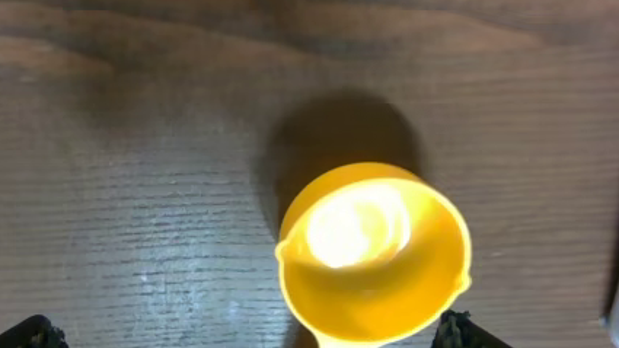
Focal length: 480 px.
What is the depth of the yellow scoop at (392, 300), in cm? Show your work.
Real size ≈ 5.9 cm
Edge pixels: (286, 302), (451, 300)
Size in pixels = sqrt((451 - 286)^2 + (302 - 300)^2) = 165 px
Depth = focal length * real size / size in pixels = 480 * 5.9 / 165 = 17.2 cm
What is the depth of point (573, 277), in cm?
20.1
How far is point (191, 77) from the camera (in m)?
0.173
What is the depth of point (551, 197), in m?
0.192
